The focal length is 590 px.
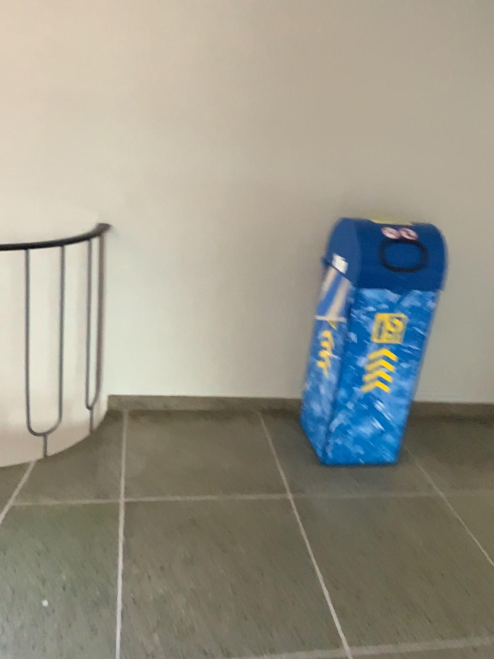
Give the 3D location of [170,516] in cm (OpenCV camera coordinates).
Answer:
(-29, 71, 222)

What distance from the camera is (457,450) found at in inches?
115

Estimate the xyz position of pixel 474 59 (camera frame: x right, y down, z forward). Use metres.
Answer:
(0.99, -1.18, 2.56)

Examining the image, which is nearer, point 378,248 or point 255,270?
point 378,248

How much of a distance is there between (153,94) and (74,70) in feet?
1.05

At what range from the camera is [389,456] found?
2.66 metres

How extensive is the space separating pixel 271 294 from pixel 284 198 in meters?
0.46

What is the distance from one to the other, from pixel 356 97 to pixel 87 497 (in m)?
2.00

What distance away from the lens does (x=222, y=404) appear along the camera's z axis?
2.98 metres

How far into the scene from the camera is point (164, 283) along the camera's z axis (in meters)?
2.72

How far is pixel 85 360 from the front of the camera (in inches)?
110

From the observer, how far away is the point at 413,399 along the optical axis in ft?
10.5

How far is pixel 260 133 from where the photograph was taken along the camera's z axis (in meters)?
2.52

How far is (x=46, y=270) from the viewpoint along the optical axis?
260 cm

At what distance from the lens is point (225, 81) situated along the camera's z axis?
7.95 feet

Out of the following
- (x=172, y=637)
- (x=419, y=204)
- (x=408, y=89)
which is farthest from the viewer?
(x=419, y=204)

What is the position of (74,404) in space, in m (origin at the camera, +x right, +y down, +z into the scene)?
(-0.84, 0.37, 2.86)

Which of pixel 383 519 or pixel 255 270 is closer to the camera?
pixel 383 519

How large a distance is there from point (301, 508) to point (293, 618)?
0.54m

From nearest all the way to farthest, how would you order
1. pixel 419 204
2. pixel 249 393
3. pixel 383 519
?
pixel 383 519 → pixel 419 204 → pixel 249 393

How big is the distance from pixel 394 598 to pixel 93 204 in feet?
6.32

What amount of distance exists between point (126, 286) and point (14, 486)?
97 cm

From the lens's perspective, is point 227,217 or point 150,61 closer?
point 150,61
